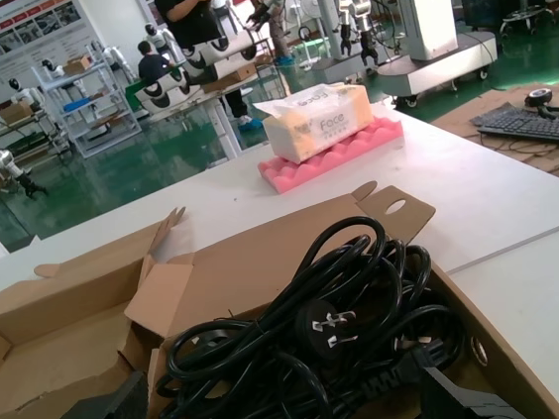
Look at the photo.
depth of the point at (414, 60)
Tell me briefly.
Depth: 2.36 metres.
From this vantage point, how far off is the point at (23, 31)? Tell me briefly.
Close to 5.50 metres.
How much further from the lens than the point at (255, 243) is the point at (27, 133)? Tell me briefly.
It's 5.31 metres farther away.
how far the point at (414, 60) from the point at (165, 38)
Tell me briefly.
My estimate is 4.32 metres.
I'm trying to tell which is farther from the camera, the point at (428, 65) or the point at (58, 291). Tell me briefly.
The point at (428, 65) is deeper.
